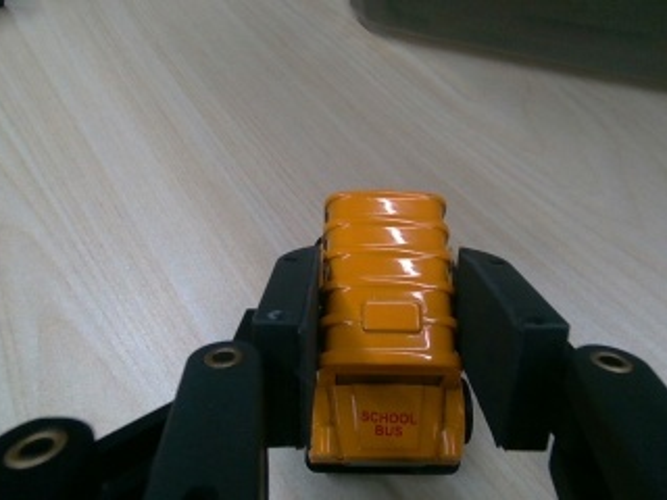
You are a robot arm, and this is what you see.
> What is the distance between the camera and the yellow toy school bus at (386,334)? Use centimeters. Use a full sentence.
The z-distance from the camera to the yellow toy school bus at (386,334) is 8.7 centimeters.
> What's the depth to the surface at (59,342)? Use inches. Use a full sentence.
From the viewpoint of this photo, the surface at (59,342) is 5.4 inches away.
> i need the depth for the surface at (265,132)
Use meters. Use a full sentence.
From the viewpoint of this photo, the surface at (265,132) is 0.168 meters away.
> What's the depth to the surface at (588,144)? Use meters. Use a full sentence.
The surface at (588,144) has a depth from the camera of 0.154 meters.
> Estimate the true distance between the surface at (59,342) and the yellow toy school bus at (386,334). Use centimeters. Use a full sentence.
The distance of the surface at (59,342) from the yellow toy school bus at (386,334) is about 10.6 centimeters.
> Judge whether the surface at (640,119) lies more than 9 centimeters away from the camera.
yes
